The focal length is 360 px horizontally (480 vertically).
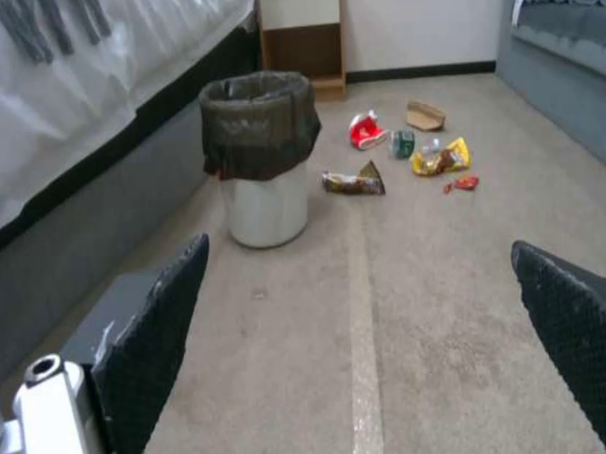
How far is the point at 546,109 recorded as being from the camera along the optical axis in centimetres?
130.7

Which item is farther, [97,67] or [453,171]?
[453,171]

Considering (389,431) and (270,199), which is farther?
(270,199)

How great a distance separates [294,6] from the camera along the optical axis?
5.255 feet

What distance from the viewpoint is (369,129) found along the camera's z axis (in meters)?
1.296

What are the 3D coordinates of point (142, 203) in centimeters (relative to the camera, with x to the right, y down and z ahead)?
(-39.6, -4.4, 89.8)

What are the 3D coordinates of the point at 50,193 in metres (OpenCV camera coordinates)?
(-0.437, -0.043, 0.630)

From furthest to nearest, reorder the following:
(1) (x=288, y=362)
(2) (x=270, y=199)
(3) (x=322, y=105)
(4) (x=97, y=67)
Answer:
1. (3) (x=322, y=105)
2. (2) (x=270, y=199)
3. (4) (x=97, y=67)
4. (1) (x=288, y=362)

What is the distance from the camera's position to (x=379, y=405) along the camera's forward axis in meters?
0.491

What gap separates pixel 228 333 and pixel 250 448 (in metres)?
0.191

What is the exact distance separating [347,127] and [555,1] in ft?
2.540

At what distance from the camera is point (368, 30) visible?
1894 millimetres

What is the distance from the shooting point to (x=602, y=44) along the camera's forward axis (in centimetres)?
95.4

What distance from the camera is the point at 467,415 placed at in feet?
1.516

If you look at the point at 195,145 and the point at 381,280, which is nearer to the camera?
the point at 381,280

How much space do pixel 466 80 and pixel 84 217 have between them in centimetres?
176.4

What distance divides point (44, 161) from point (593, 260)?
969mm

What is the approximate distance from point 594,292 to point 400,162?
107.2 centimetres

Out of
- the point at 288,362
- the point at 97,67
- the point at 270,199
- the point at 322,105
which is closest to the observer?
the point at 288,362

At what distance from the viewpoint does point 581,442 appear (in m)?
0.415

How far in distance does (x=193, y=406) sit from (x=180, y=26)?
0.748 metres

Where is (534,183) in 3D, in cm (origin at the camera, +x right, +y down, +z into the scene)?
(61.3, -8.7, 92.5)

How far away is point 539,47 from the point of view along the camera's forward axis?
1334 millimetres
